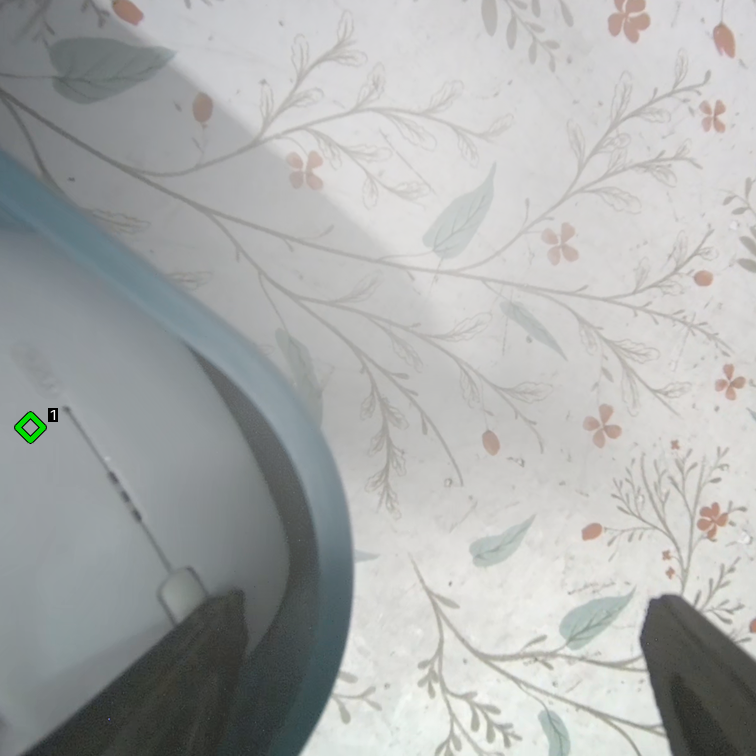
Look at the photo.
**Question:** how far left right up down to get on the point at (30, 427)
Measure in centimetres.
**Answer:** 7.0 centimeters left; 4.8 centimeters up

